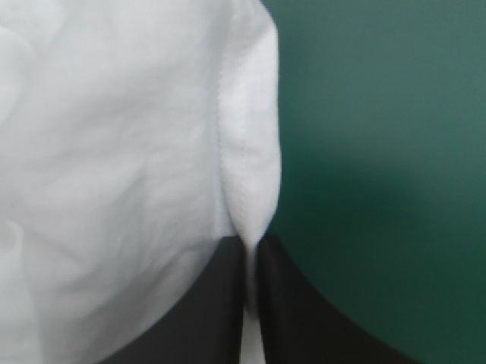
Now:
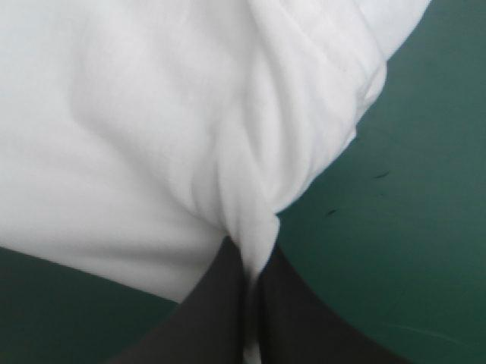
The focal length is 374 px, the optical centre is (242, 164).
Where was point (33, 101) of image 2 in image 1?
out of view
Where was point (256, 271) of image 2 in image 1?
on the gripper
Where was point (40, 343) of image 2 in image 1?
out of view
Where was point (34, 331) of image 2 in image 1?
out of view
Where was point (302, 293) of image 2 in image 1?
on the gripper
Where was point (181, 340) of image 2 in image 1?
on the gripper
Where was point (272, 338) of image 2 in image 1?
on the gripper
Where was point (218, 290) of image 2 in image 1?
on the gripper
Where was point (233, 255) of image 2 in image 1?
on the gripper
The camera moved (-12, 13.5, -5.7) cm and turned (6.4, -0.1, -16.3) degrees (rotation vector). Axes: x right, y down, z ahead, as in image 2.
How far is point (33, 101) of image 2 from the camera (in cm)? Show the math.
Match in image 1: out of view, so can't triangulate
Estimated depth ≈ 17.8 cm
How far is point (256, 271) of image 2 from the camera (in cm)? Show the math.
Match in image 1: it moves with the camera, so can't triangulate
Estimated depth ≈ 10.1 cm
